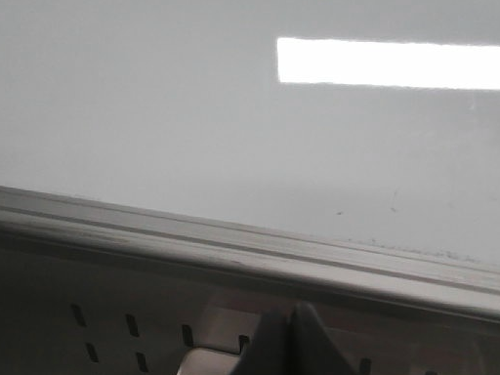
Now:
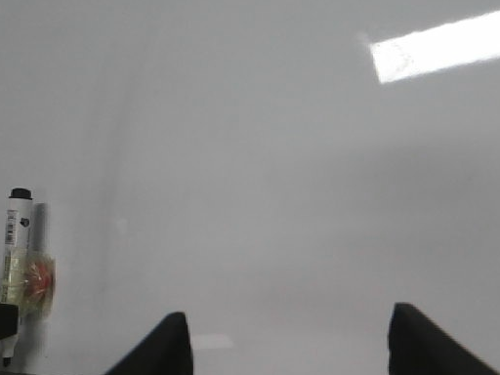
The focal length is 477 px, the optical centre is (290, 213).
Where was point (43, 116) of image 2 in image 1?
out of view
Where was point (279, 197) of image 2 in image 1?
out of view
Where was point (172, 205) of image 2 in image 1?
out of view
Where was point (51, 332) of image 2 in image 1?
out of view
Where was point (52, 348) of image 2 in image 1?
out of view
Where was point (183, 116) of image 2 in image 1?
out of view
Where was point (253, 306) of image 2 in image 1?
[66, 84]
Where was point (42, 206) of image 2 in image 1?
out of view
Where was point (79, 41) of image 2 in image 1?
out of view
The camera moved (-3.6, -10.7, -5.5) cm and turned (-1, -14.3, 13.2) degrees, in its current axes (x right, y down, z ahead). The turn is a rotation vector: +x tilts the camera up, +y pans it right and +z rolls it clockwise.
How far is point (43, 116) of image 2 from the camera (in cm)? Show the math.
In image 1: out of view, so can't triangulate
Estimated depth ≈ 38.9 cm
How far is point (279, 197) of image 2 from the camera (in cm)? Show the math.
In image 1: out of view, so can't triangulate
Estimated depth ≈ 30.9 cm
